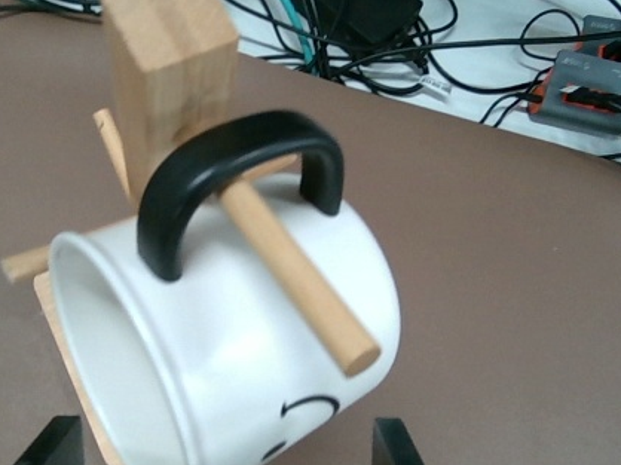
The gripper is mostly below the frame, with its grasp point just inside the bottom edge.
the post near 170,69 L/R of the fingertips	Left.
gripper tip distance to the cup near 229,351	0.036 metres.
